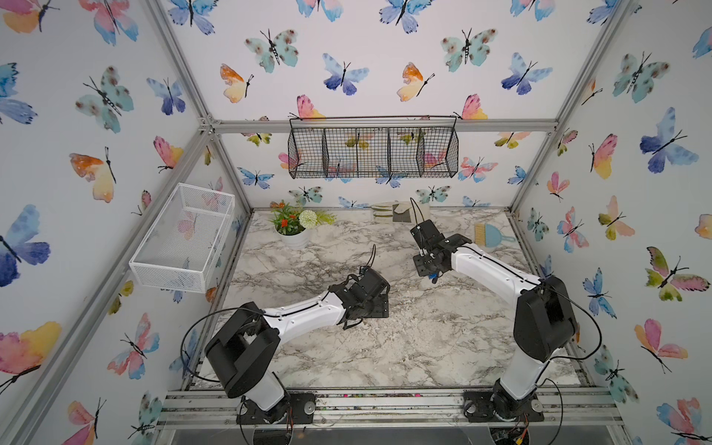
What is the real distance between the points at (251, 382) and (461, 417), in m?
0.579
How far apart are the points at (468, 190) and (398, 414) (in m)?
0.878
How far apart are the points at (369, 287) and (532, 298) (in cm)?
34.0
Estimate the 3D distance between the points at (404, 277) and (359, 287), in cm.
37.1
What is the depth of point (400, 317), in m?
0.922
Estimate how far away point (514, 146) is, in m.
1.041
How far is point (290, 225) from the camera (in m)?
0.980
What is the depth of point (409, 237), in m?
1.144
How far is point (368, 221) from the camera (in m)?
1.192
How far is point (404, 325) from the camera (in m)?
0.906
